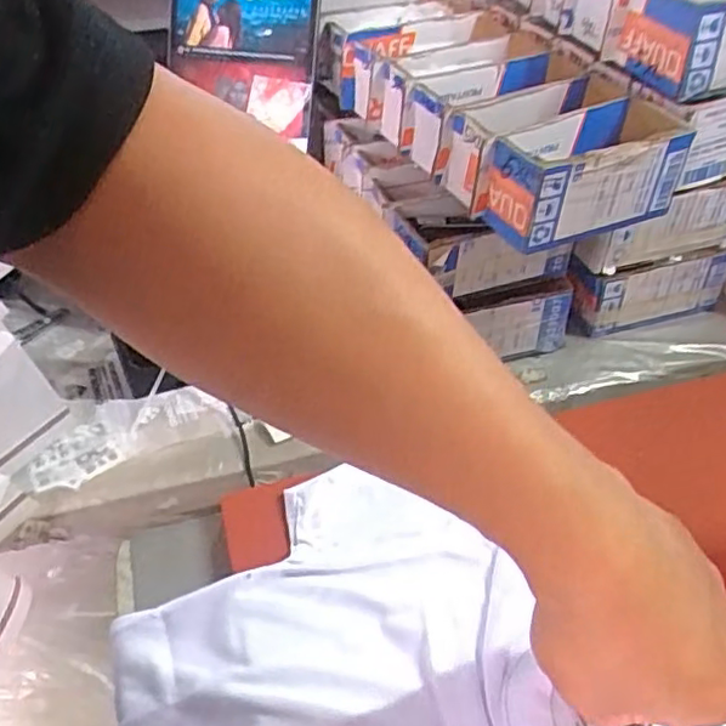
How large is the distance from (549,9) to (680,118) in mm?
230

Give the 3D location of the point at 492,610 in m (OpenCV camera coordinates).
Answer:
(0.066, 0.126, 0.370)

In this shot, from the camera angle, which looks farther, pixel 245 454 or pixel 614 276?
pixel 614 276

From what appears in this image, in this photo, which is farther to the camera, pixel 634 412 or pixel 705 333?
pixel 705 333

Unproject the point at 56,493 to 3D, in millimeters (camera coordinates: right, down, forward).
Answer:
(-252, 107, 595)

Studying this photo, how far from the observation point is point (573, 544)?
0.753 ft

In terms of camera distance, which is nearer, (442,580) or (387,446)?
(387,446)

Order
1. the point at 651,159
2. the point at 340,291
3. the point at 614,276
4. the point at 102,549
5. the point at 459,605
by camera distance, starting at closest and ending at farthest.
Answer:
the point at 340,291 → the point at 459,605 → the point at 651,159 → the point at 614,276 → the point at 102,549

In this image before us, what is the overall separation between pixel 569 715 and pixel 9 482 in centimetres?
44.7

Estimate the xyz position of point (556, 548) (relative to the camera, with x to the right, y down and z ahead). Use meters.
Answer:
(0.062, 0.059, 0.230)

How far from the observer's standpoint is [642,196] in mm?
587

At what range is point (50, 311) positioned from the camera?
0.80 metres

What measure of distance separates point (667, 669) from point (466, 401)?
0.12 metres

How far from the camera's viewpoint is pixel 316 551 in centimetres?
40.3

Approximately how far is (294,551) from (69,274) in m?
0.23

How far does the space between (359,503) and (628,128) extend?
0.40 metres

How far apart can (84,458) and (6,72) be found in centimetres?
49.5

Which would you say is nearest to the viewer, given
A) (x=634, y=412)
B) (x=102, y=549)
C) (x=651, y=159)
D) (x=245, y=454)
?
(x=634, y=412)

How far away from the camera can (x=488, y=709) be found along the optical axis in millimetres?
336

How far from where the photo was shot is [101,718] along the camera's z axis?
64.3 cm

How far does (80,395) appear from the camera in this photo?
0.69 meters

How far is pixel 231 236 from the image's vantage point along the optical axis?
20.9 centimetres

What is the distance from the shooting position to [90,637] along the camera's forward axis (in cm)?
66.8
